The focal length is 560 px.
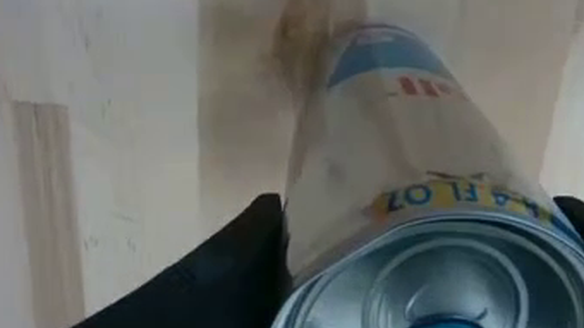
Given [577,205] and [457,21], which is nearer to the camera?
[577,205]

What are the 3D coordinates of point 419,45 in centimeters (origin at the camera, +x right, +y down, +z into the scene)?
(4.2, -3.9, 17.7)

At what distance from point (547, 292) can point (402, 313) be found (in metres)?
0.022

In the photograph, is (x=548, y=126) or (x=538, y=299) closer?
(x=538, y=299)

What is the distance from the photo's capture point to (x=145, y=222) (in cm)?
22.9

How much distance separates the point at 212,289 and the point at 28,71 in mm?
163

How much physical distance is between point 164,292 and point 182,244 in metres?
0.163

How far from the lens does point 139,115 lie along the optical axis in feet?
0.694

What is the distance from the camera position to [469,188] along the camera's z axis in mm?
78

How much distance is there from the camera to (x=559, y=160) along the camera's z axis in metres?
0.211

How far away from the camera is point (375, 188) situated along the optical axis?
3.30 inches

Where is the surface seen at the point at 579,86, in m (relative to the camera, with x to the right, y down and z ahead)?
(0.110, -0.029, 0.198)

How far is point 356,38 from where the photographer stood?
0.180 m

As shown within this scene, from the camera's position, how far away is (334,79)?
0.484ft

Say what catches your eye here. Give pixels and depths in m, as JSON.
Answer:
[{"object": "slim can", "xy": [431, 291], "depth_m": 0.080}]

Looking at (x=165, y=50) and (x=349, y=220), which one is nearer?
(x=349, y=220)

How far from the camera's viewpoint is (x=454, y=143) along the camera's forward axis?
0.093 meters
